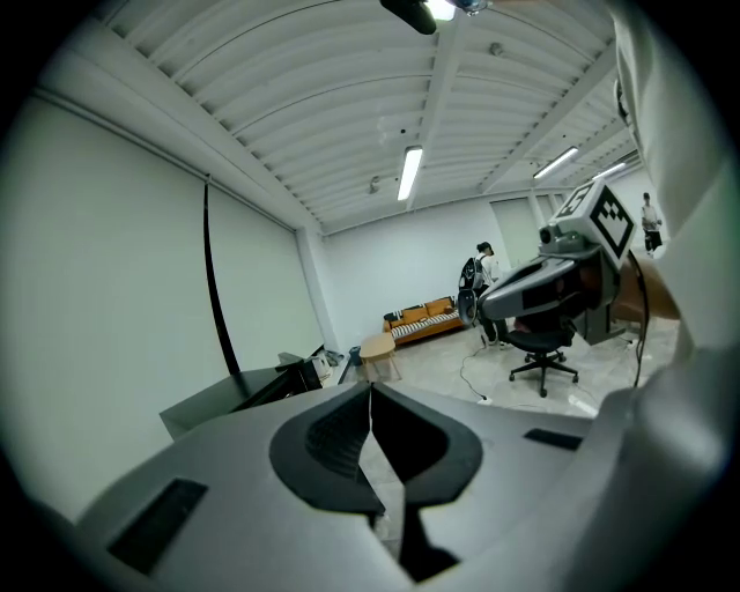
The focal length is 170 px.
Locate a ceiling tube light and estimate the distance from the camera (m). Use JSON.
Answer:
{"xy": [411, 175], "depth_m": 2.023}

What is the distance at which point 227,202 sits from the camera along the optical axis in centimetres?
132.4

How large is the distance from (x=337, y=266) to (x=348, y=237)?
0.716m

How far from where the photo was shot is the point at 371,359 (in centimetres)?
222.3

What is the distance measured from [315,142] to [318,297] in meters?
2.238

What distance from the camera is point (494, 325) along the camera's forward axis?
223.7cm

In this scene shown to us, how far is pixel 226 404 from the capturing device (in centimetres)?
35.3

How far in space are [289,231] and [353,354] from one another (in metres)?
2.478

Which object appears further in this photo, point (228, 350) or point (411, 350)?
point (411, 350)

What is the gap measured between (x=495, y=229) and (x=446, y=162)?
2.292 m

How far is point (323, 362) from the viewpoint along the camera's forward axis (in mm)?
2143

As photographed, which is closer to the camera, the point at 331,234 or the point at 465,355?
the point at 465,355

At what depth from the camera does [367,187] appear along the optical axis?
276.2cm

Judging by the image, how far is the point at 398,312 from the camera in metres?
3.825

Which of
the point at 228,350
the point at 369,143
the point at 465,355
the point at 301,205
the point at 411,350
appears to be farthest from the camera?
the point at 411,350

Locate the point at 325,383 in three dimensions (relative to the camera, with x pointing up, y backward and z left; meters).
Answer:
(-1.157, -2.049, 0.559)

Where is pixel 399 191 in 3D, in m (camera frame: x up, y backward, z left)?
(1.593, -2.458, -0.473)

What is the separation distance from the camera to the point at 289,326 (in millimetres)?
2015
